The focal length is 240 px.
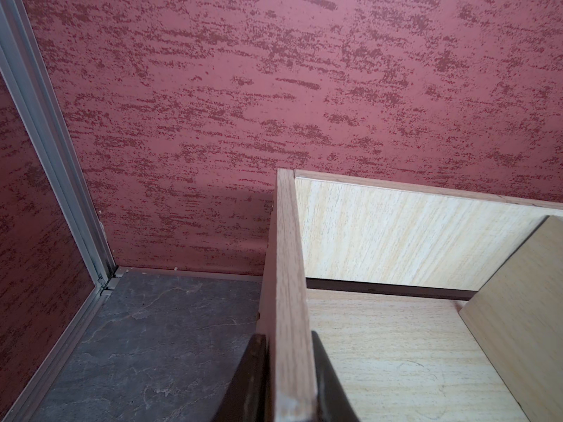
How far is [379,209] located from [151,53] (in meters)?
0.35

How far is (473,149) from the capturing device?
40.5cm

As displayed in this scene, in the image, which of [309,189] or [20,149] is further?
[20,149]

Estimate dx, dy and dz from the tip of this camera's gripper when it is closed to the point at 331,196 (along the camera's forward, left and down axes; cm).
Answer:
(5.7, -3.1, -5.9)

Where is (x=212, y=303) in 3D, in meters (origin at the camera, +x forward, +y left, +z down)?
(0.472, 0.138, 0.172)

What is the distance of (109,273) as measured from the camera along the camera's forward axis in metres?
0.51

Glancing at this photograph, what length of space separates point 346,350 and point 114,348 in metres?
0.40

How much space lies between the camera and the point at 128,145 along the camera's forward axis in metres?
0.39

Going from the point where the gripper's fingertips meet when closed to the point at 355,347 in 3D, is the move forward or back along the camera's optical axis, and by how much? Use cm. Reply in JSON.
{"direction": "forward", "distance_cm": 9.0}

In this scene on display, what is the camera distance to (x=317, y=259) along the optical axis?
18.1 centimetres

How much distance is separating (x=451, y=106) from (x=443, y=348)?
33.5cm

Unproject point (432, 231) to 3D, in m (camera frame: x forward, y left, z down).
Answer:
(0.171, -0.110, 0.014)

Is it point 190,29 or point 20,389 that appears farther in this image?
point 20,389

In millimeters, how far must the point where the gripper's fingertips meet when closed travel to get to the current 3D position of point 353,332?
123

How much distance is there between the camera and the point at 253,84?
0.34 metres

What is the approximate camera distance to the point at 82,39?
30.9cm

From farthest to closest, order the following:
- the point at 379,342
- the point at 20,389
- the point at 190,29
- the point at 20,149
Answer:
the point at 20,389 → the point at 20,149 → the point at 190,29 → the point at 379,342

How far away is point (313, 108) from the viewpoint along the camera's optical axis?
361mm

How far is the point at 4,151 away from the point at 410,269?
0.50 meters

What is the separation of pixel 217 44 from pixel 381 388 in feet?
1.27

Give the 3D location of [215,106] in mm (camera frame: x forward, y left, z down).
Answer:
(356, 98, -148)

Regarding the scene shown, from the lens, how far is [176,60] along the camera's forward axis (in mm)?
323

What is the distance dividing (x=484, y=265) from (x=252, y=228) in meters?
0.38

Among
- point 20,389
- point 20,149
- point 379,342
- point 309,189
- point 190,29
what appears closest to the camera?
point 309,189

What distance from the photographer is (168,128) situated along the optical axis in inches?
14.72

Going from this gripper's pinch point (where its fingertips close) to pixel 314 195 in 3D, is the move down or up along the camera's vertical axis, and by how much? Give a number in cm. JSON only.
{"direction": "up", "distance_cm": 5.9}

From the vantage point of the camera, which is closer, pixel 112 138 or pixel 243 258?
pixel 112 138
